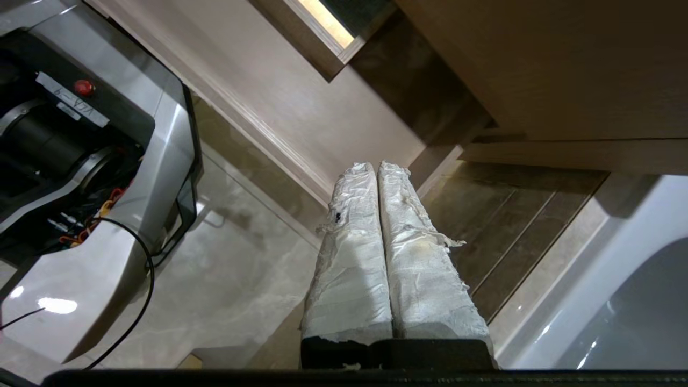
front-most of the point at column 579, row 176, the point at column 153, row 362 = The point at column 579, row 176
the point at column 70, row 48 camera distance = 546 mm
the point at column 219, row 233 range from camera = 851 mm
distance from camera to the point at column 414, row 53 = 590 mm
depth reading for the point at column 439, row 167 = 570 mm
line length the point at column 70, row 48 to the point at column 439, row 167 = 626 mm
the point at column 404, row 150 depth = 628 mm
